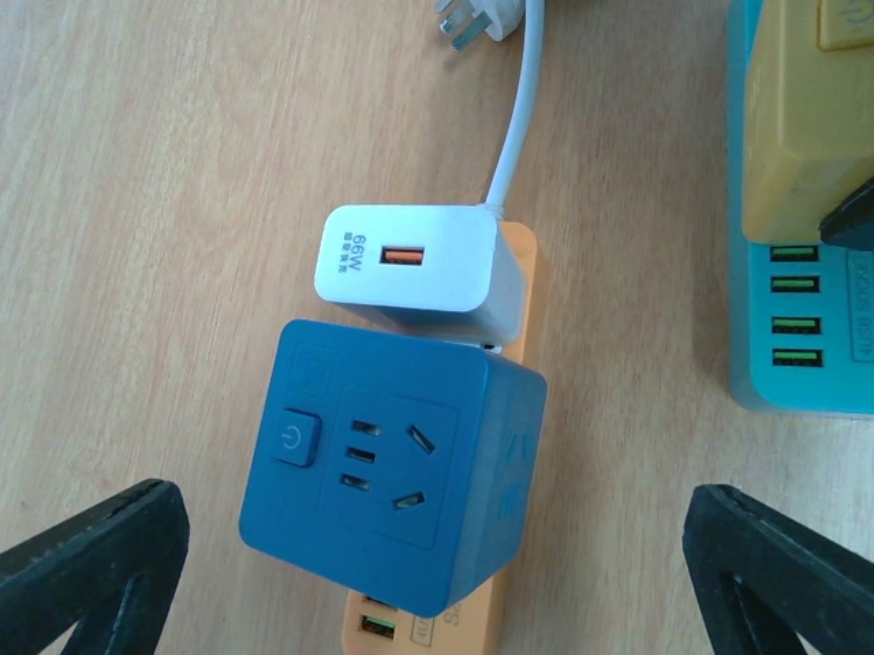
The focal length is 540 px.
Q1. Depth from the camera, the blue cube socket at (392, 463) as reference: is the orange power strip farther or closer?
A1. farther

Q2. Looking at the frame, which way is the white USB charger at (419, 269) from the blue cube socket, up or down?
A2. up

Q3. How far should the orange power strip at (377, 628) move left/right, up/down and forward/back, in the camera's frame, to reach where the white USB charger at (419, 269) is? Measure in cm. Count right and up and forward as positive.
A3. 1.6, 11.9, -4.2

